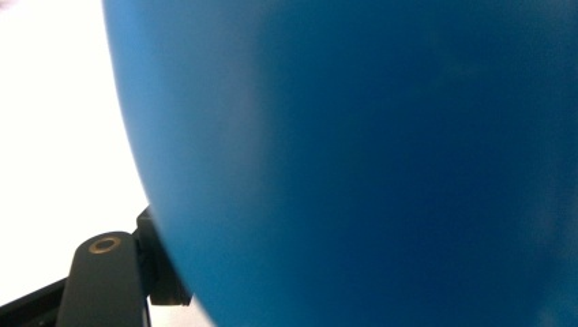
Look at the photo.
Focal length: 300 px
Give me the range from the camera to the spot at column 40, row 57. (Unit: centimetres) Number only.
25.0
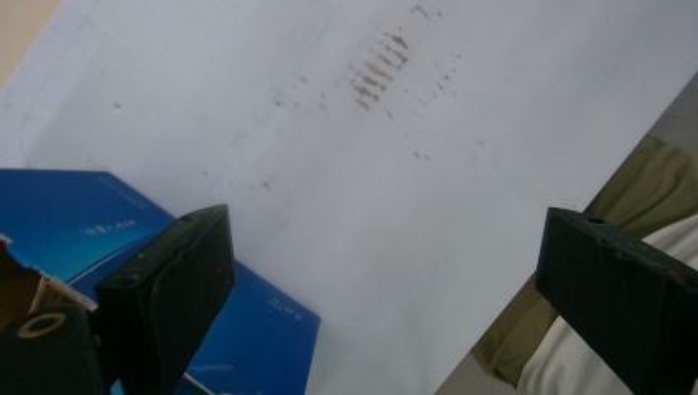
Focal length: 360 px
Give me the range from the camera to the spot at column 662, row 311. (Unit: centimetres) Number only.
6.2
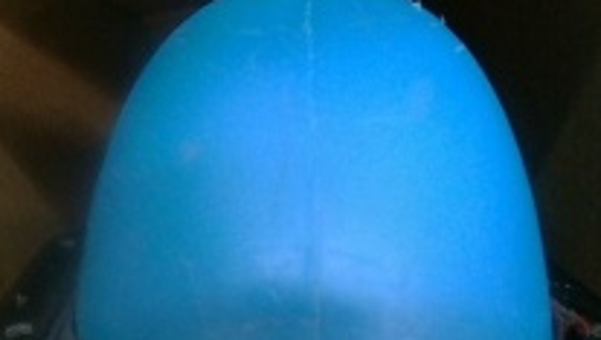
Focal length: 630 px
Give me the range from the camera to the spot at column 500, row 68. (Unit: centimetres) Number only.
14.5
